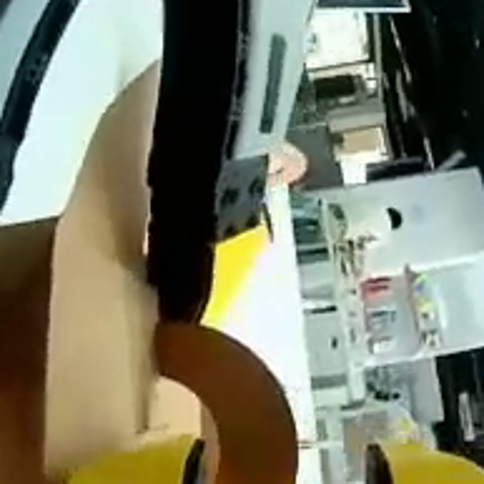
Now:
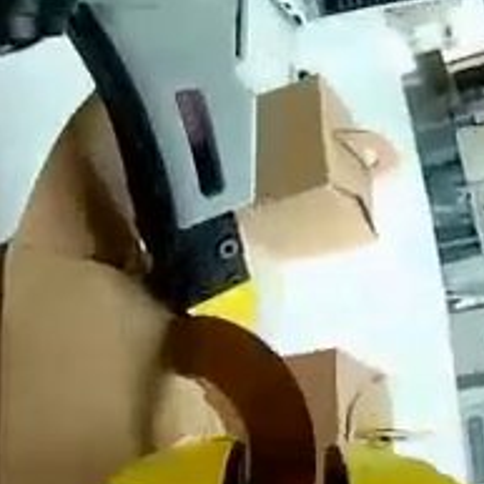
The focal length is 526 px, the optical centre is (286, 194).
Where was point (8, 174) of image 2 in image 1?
out of view
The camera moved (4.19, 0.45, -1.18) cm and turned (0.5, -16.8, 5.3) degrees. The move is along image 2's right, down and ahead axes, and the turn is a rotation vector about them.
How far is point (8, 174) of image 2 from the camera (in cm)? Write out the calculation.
Same point in image 1: out of view, so can't triangulate
Depth by eye ~ 21.0 cm
